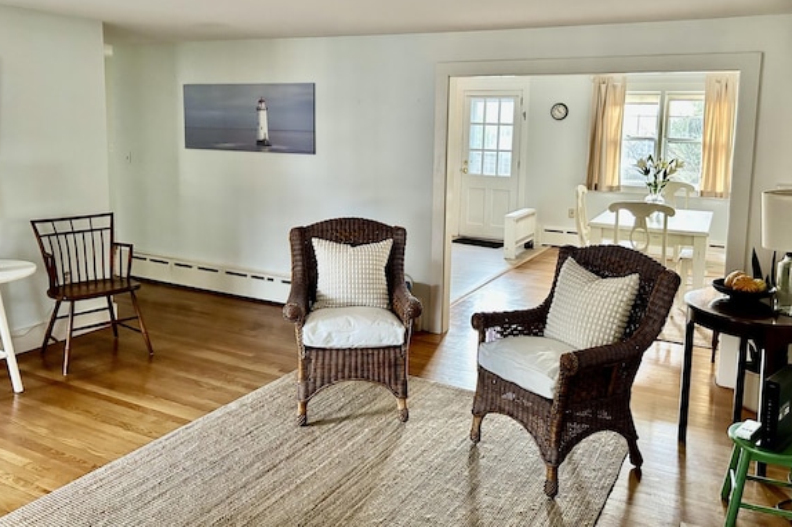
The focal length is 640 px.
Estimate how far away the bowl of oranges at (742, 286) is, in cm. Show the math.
Edges: (717, 278), (767, 297)
Actual size ≈ 25.3 cm
Apparent size = √((767 − 717)² + (297 − 278)²) = 53 px
Distance = focal length × actual size ÷ apparent size = 640 × 25.3 ÷ 53 = 305.5 cm
